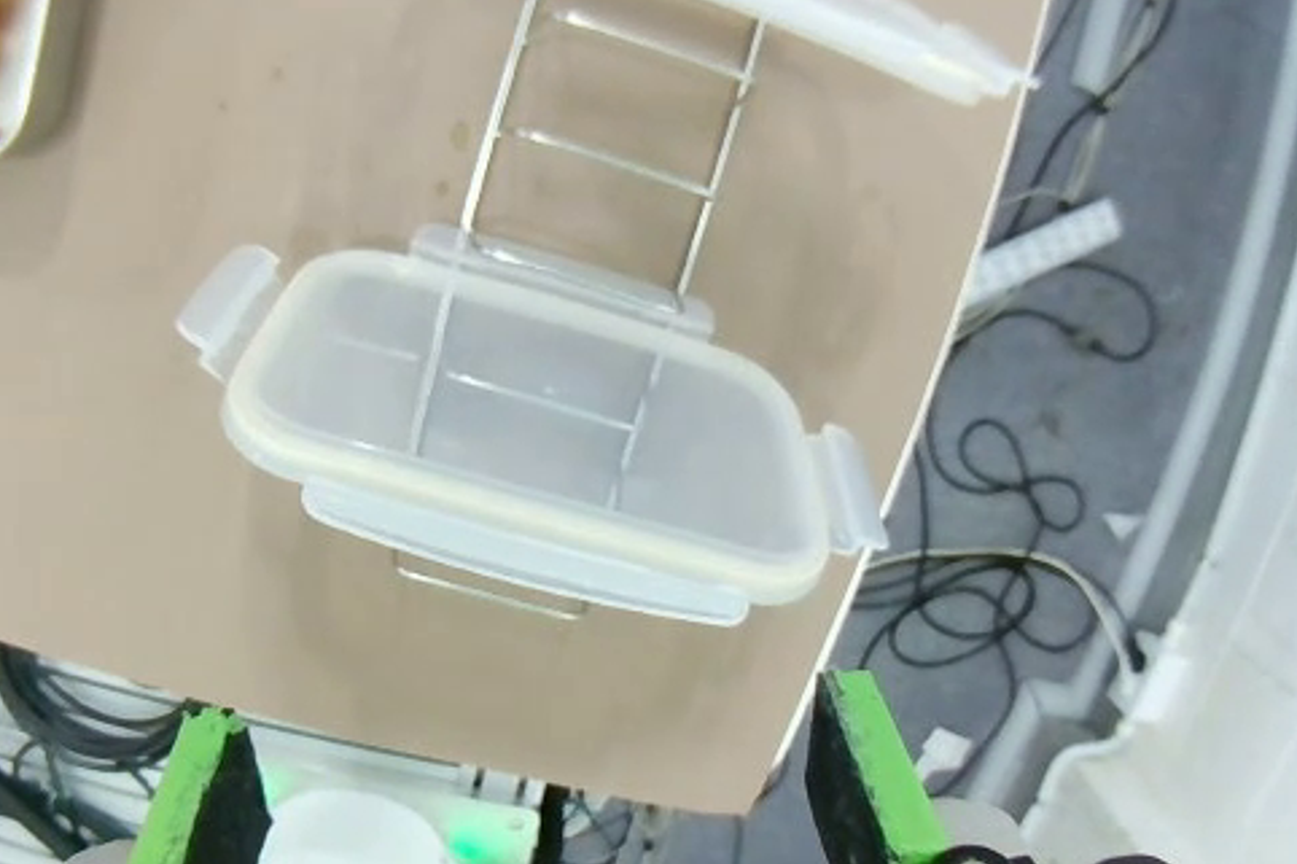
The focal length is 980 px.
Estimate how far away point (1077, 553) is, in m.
1.430
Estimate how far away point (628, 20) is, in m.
0.356
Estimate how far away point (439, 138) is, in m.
0.371
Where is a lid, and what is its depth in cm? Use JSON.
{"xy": [523, 434], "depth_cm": 28.7}
